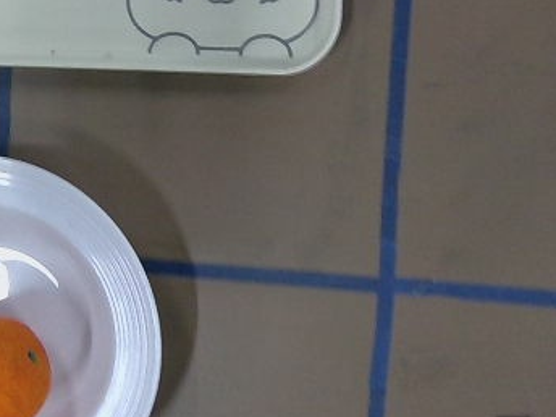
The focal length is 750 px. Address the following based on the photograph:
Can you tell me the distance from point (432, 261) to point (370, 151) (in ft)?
0.248

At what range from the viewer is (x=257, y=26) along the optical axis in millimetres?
444

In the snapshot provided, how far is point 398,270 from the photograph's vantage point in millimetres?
463

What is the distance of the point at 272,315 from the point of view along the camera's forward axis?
47.1 centimetres

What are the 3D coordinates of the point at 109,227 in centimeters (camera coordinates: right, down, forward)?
(-10.0, 1.1, 43.6)

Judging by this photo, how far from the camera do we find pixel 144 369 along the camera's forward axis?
1.486ft

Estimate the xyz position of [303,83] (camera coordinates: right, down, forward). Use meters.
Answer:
(0.015, -0.075, 0.449)

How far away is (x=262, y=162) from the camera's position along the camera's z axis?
1.500ft

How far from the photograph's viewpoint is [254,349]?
47.4 cm

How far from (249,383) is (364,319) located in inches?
3.26

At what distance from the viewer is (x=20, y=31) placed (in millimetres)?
450

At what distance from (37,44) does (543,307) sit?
1.134ft

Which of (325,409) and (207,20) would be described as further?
(325,409)

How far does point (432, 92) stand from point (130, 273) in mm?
208

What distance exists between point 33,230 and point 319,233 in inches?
6.92

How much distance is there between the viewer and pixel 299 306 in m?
0.469

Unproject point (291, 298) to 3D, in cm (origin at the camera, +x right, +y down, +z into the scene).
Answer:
(0.8, 5.5, 46.8)

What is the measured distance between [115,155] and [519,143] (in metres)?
0.242

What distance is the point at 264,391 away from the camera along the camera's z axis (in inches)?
18.81

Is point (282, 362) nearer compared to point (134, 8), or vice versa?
point (134, 8)

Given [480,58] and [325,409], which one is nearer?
[480,58]
